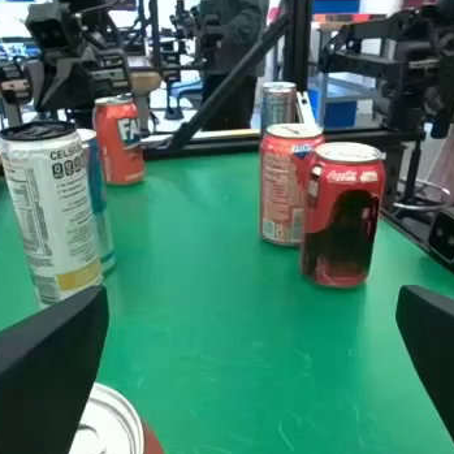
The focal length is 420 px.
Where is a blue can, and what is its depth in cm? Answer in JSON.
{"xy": [96, 156], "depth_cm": 38.2}
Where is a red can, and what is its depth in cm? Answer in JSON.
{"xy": [345, 189], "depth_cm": 33.7}
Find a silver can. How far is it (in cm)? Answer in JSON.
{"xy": [42, 145], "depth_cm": 28.8}
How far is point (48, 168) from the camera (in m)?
0.29
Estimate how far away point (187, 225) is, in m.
0.51
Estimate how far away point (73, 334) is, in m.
0.09
